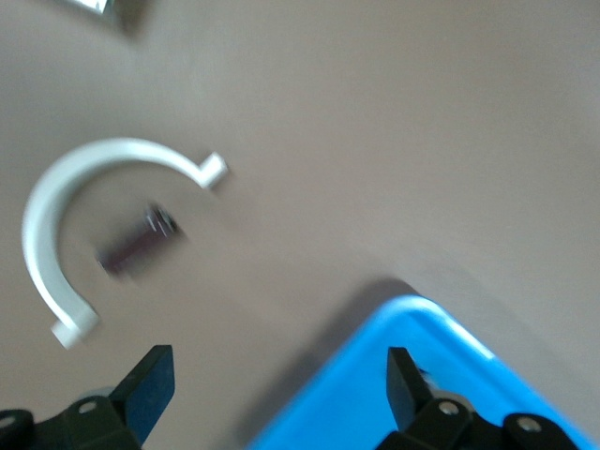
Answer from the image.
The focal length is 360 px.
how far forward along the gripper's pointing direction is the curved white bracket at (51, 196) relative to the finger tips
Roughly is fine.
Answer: 13cm
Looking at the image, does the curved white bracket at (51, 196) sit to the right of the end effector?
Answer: no
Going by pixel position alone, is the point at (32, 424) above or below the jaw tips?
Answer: below
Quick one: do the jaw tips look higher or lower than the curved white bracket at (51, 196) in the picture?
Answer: lower
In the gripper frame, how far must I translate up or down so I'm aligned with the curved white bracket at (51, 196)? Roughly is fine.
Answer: 8cm up
